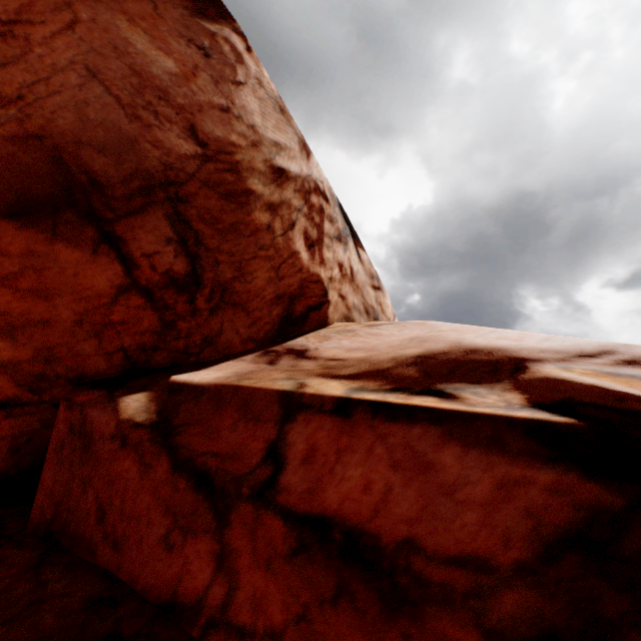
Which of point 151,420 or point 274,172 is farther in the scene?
point 274,172

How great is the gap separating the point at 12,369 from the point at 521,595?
6.84 meters

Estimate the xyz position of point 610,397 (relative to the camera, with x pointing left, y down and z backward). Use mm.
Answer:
(-2396, 633, -2648)

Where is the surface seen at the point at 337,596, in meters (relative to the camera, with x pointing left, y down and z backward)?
(-0.13, 2.10, -2.44)

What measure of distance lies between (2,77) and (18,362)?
13.9 ft

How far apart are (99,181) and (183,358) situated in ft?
10.2

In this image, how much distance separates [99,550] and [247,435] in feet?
6.45

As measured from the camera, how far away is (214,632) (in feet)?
8.59

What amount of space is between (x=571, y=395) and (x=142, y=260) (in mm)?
5895

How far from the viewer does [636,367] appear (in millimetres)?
3145

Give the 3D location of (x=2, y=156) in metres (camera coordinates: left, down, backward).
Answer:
(4.53, -2.33, -4.57)

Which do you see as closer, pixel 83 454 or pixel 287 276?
pixel 83 454

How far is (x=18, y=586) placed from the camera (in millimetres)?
3139

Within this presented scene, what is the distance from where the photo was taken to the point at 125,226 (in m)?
5.02

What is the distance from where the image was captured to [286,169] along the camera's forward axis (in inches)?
271

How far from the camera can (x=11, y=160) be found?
4.59 m

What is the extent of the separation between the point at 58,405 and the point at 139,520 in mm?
3320

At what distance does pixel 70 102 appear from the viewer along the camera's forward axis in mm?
4855

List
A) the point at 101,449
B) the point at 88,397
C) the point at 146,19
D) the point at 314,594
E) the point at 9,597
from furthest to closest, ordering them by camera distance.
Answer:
the point at 146,19 > the point at 88,397 > the point at 101,449 > the point at 9,597 > the point at 314,594

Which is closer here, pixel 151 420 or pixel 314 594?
pixel 314 594

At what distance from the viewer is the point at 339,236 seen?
27.5 feet

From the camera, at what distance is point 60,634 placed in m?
2.71

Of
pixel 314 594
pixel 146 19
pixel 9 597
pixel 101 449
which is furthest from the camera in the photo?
pixel 146 19
